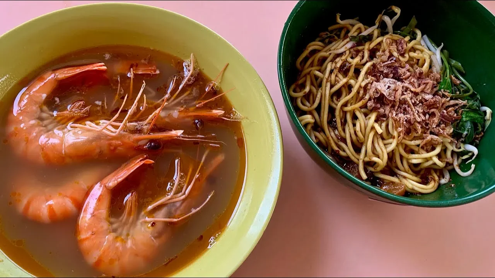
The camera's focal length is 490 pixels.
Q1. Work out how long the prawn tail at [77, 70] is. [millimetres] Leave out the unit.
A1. 31

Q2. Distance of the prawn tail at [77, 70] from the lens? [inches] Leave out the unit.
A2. 11.9

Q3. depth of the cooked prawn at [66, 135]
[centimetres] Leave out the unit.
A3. 30.3

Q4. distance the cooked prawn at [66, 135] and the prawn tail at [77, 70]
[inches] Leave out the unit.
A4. 1.6

